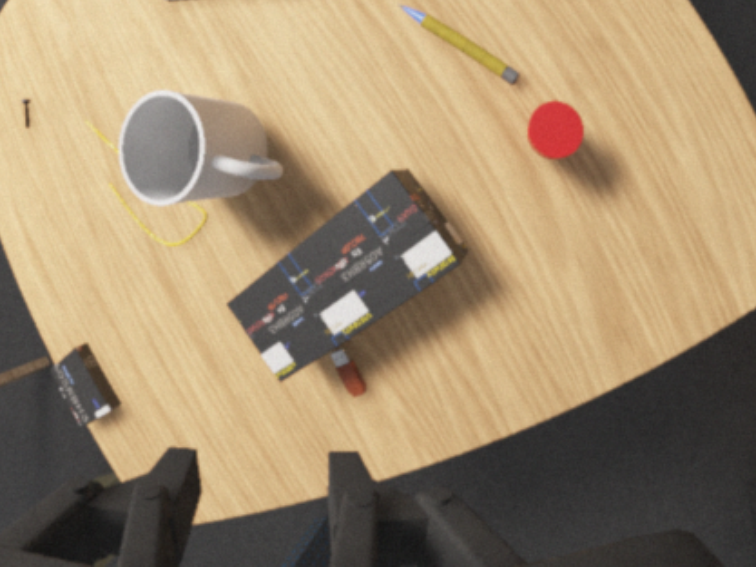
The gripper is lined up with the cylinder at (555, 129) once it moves 15.5 cm right and 9.2 cm up.
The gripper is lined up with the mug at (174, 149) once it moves 10.2 cm left and 8.1 cm up.
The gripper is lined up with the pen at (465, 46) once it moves 11.9 cm right and 15.2 cm up.
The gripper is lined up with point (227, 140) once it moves 4.6 cm left and 8.5 cm up.
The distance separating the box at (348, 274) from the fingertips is 22.7 cm.
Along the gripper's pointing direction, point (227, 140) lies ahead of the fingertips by 25.5 cm.
